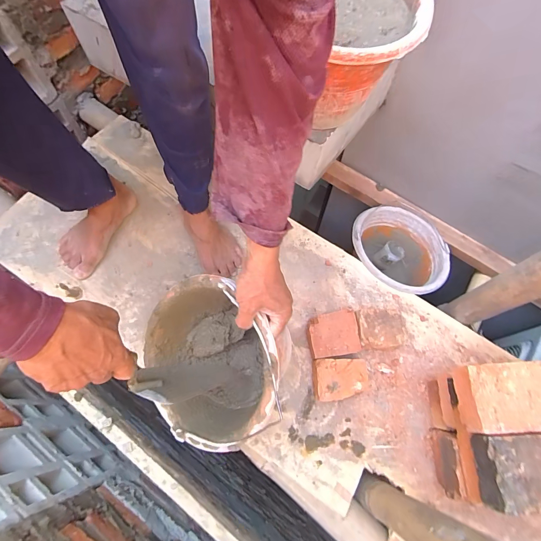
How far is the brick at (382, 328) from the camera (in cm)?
70.6
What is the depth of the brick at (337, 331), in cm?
68.9
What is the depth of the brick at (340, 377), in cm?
66.1
